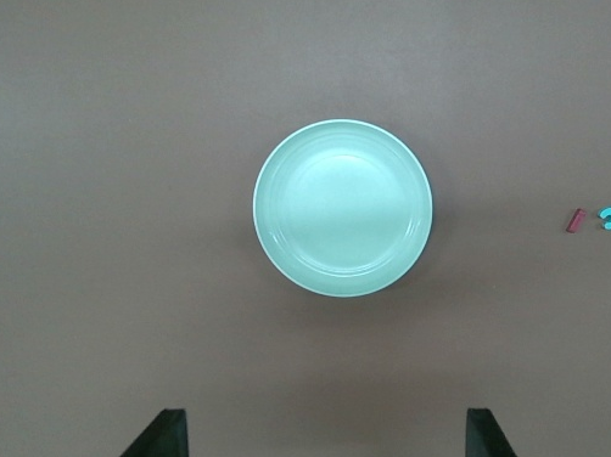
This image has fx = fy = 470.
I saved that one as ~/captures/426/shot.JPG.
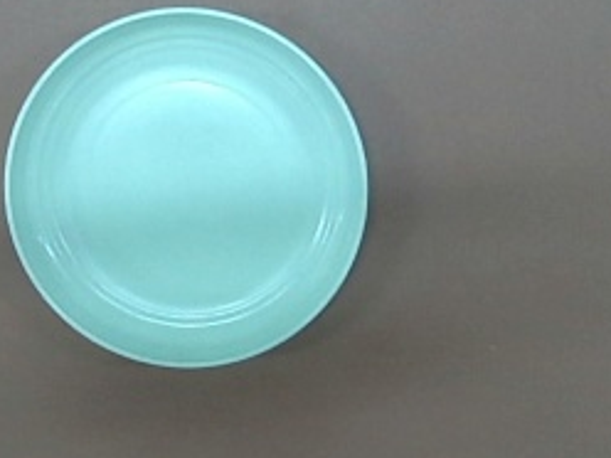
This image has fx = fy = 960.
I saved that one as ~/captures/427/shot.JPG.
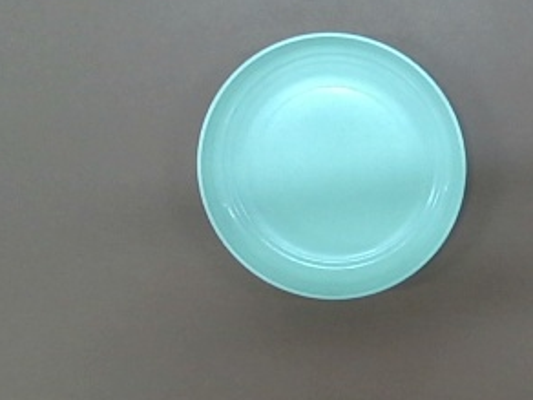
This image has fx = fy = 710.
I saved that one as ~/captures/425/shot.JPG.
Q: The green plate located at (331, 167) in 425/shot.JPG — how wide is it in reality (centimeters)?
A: 20 cm
